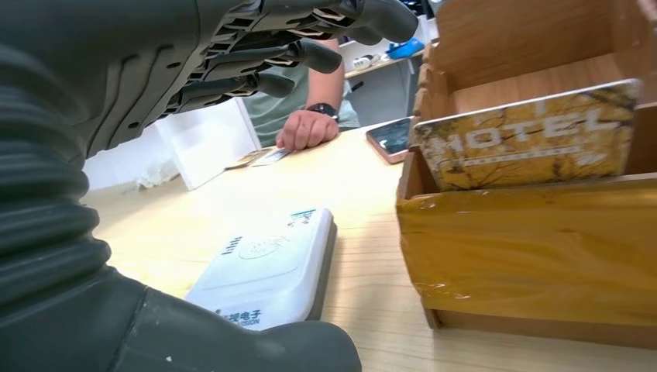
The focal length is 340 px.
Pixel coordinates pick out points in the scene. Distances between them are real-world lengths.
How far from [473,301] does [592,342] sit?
0.044 meters

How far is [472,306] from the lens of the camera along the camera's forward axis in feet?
0.447

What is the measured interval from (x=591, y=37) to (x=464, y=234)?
168 mm

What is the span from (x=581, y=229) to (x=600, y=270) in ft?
0.055

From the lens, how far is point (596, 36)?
0.196 m

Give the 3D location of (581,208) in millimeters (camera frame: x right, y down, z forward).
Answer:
(78, 6, 103)

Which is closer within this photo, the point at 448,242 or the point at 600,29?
the point at 448,242

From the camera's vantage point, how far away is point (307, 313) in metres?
0.161

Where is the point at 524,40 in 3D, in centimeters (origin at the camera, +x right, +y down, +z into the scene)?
(12.3, -9.4, 21.0)

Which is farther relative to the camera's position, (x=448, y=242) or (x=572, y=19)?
(x=572, y=19)

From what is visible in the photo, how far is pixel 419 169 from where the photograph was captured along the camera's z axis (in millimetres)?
144

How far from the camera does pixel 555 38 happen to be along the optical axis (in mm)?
204

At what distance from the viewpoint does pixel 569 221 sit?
106mm

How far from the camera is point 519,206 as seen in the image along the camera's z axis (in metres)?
0.110

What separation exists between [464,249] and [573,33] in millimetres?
168

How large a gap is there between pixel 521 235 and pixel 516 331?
5.0 centimetres

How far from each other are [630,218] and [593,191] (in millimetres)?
13

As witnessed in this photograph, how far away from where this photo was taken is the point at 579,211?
104 mm

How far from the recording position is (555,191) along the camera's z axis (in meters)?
0.104

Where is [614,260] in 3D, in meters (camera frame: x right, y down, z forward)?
(0.091, 0.023, 0.106)
